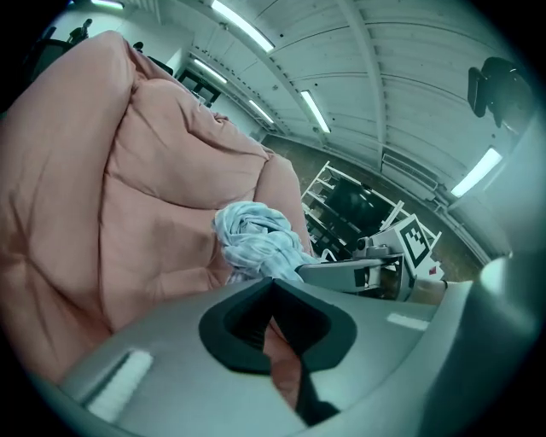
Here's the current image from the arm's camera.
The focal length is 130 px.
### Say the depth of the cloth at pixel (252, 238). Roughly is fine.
14 centimeters

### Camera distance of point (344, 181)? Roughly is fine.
281 centimeters

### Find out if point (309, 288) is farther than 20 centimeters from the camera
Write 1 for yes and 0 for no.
0

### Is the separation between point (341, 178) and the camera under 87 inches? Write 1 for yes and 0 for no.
0

